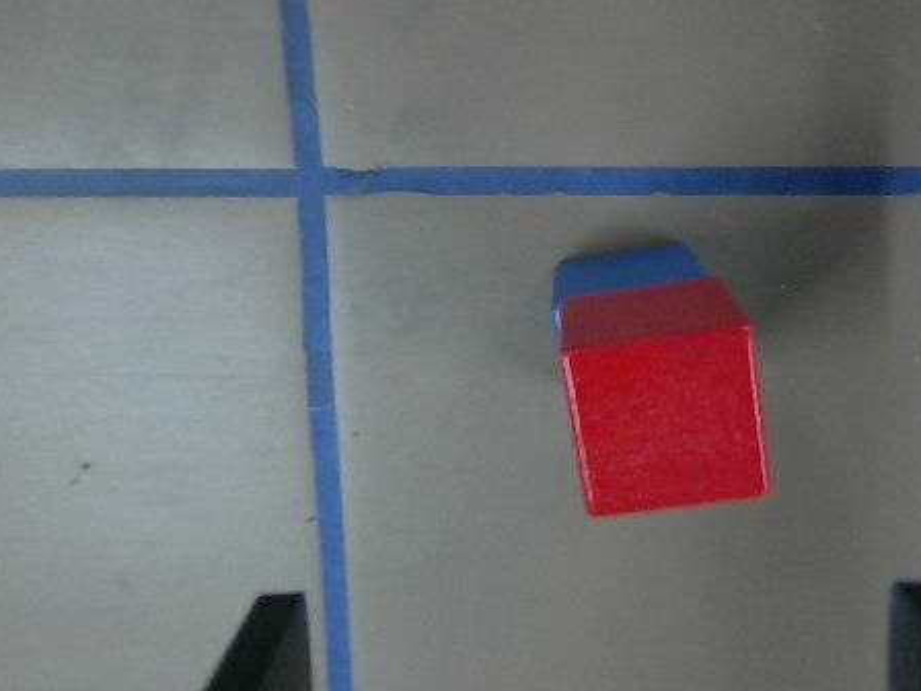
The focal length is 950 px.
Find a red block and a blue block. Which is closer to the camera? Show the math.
Red block: pixel (662, 387), depth ≈ 24.6 cm
Blue block: pixel (667, 264), depth ≈ 30.9 cm
Comparison: 24.6 < 30.9
Closer: red block
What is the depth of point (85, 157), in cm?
33.2
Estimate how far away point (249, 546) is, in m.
0.367
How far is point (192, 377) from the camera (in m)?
0.351
